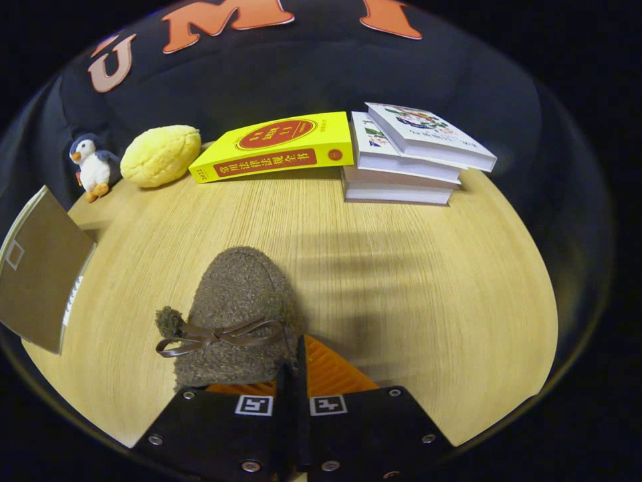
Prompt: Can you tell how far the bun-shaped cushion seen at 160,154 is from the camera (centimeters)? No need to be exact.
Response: About 28 cm

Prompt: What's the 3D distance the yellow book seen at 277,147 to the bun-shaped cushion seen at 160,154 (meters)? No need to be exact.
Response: About 0.21 m

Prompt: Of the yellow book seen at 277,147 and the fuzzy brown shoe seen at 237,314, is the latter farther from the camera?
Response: No

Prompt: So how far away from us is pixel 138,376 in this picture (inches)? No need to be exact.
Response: About 5 in

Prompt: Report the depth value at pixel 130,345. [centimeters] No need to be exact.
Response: About 14 cm

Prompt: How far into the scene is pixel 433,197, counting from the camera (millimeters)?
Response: About 268 mm

